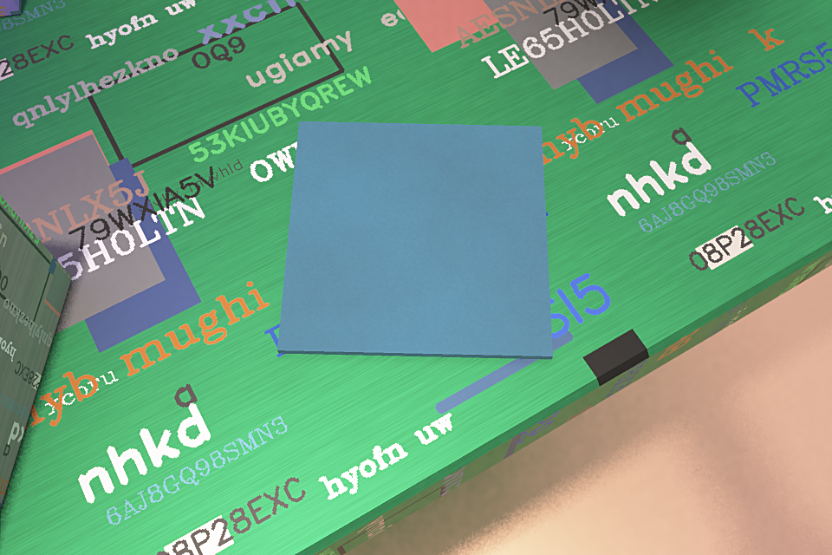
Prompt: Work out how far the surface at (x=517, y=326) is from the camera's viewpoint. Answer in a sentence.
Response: That's 22.6 cm.

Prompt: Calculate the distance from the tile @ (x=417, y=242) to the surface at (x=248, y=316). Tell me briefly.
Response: About 5.1 cm, straight-line.

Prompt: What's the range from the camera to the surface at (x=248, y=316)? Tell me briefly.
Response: Around 22.9 cm.

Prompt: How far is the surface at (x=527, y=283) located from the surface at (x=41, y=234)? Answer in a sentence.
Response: It's about 13.7 cm.

